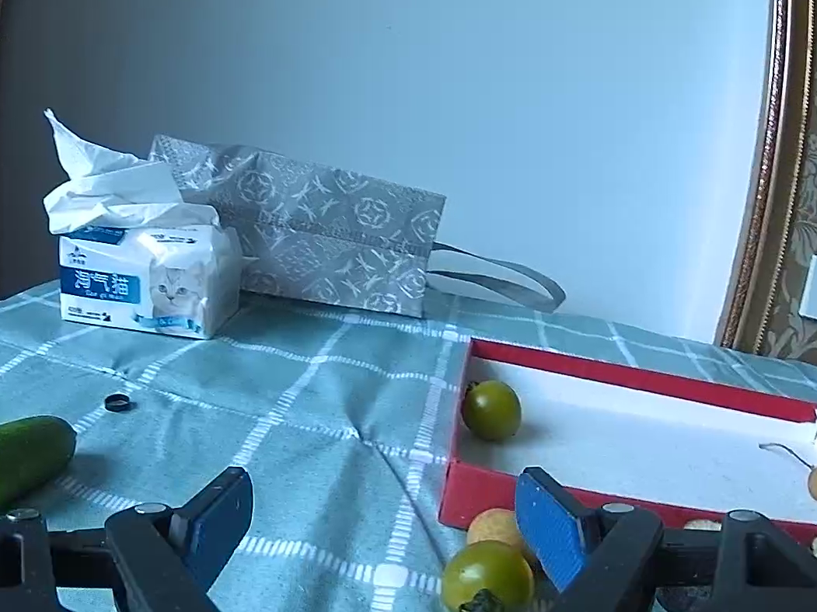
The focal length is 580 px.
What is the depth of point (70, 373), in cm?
32.9
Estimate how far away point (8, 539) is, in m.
0.081
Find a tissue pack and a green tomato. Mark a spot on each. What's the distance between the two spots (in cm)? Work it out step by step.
Tissue pack: pixel (173, 282), depth: about 40.0 cm
Green tomato: pixel (489, 408), depth: about 32.9 cm
Difference in the image plane: about 22.7 cm
Depth difference = 40.0 - 32.9 = 7.1 cm
Distance = sqrt(difference in the image plane^2 + depth difference^2) = sqrt(22.7^2 + 7.1^2) = 23.8 cm
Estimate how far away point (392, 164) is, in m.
0.789
